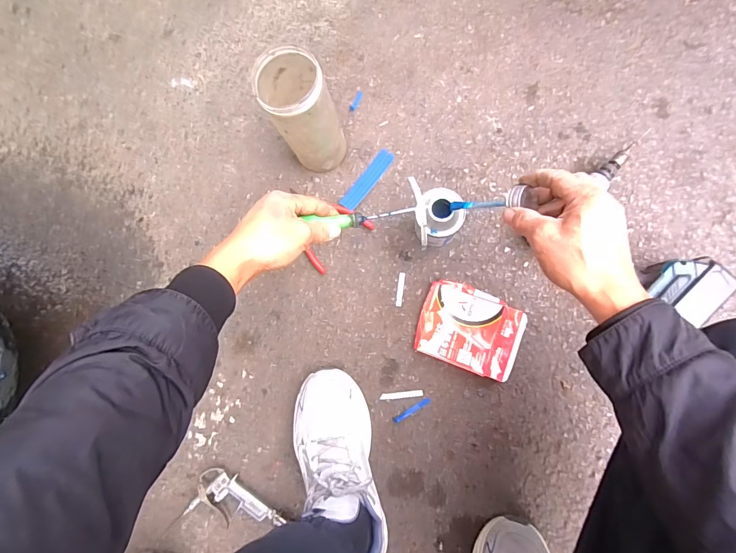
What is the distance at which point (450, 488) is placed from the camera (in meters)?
0.57

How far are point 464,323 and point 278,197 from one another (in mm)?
335

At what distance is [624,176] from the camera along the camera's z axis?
1.894 feet

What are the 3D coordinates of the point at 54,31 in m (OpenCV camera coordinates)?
(-0.587, -0.457, 0.701)

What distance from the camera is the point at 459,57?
2.036 ft

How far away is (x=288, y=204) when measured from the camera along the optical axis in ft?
1.31

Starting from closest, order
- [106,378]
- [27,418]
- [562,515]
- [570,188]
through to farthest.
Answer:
[27,418], [106,378], [570,188], [562,515]

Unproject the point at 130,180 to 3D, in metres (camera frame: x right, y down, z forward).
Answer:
(-0.422, -0.170, 0.667)

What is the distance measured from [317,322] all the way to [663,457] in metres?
0.46

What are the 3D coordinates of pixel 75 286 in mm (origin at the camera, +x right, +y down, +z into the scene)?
(-514, 18, 661)

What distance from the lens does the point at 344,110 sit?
0.63 meters

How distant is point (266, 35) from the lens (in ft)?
2.17

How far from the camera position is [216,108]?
660 mm

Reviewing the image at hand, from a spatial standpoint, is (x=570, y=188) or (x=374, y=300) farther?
(x=374, y=300)

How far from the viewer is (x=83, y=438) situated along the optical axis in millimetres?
197

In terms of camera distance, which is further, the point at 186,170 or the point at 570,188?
the point at 186,170

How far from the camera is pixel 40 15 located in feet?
2.32

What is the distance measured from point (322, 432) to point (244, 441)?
0.16 meters

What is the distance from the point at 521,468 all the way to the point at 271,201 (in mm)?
515

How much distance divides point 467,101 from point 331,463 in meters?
0.58

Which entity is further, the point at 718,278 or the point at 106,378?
the point at 718,278

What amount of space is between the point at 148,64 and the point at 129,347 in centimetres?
66.0

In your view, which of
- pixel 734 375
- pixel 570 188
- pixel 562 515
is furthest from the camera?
pixel 562 515
